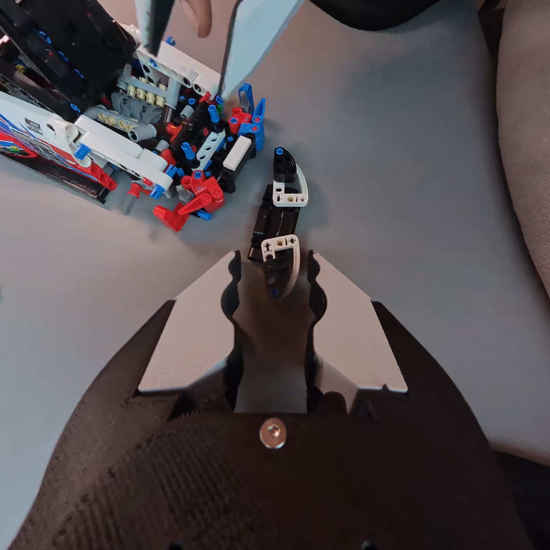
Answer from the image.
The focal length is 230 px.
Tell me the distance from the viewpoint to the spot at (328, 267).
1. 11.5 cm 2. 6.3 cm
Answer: 1
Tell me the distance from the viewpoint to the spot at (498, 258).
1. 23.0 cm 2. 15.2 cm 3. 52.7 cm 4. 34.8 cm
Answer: 2
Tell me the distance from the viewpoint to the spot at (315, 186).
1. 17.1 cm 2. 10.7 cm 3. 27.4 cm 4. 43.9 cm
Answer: 1
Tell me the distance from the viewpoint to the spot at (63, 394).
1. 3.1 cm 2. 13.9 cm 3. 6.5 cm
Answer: 2
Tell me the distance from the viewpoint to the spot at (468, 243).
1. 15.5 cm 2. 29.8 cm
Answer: 1
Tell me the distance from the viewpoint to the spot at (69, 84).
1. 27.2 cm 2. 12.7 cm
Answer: 2
